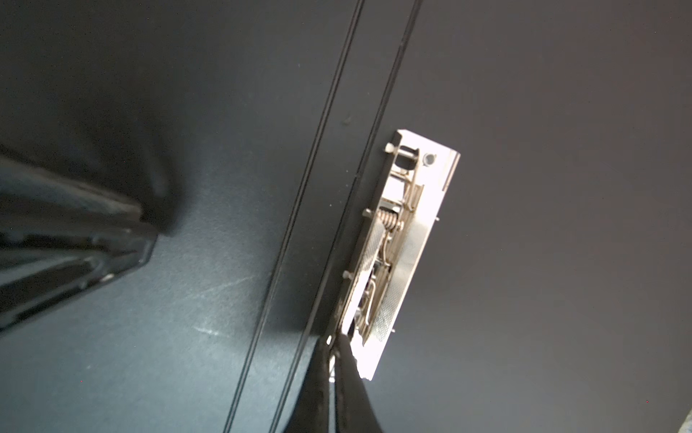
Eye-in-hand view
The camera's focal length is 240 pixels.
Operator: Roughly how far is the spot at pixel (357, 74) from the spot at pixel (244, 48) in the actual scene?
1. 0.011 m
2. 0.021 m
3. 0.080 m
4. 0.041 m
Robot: 4. 0.041 m
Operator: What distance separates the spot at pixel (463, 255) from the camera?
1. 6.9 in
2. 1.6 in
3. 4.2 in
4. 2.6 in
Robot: 3. 4.2 in
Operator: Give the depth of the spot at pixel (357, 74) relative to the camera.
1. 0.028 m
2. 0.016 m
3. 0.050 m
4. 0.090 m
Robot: 4. 0.090 m
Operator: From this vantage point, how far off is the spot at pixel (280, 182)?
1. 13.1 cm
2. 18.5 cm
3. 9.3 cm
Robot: 3. 9.3 cm
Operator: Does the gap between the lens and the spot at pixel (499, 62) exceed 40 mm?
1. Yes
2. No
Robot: 1. Yes
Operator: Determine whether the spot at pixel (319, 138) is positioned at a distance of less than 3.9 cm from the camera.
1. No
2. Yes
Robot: 1. No
